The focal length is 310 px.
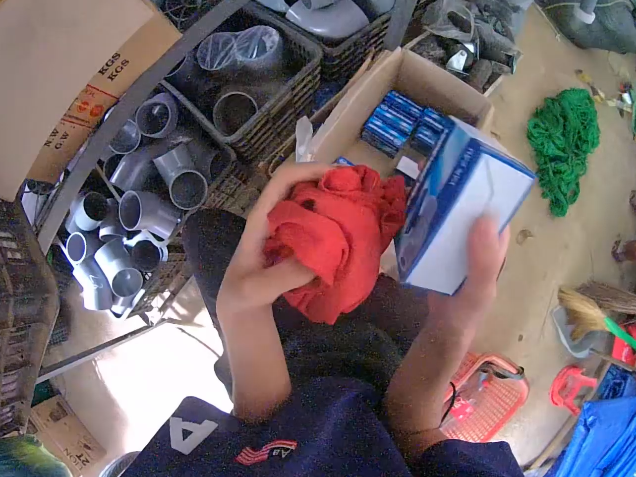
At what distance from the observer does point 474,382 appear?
98.5cm

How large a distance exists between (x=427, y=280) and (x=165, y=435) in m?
0.299

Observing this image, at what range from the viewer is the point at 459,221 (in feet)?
0.513

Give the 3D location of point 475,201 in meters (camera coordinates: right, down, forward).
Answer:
(0.085, -0.020, 0.148)

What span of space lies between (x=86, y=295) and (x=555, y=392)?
73.07 inches

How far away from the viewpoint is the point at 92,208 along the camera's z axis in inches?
25.13

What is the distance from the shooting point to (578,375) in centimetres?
92.7

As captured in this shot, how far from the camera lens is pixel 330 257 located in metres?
0.181

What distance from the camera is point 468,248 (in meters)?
0.162

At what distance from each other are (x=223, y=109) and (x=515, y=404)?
134.6cm

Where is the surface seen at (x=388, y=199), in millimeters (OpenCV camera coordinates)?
(48, -27, 205)

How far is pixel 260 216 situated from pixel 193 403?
27.3cm

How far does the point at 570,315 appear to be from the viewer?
0.982m

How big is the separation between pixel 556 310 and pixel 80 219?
71.43 inches

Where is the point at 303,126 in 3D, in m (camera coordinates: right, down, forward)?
(-0.038, -0.276, 0.721)

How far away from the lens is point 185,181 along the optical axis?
69.1cm

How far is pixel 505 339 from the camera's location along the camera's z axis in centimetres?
103.3
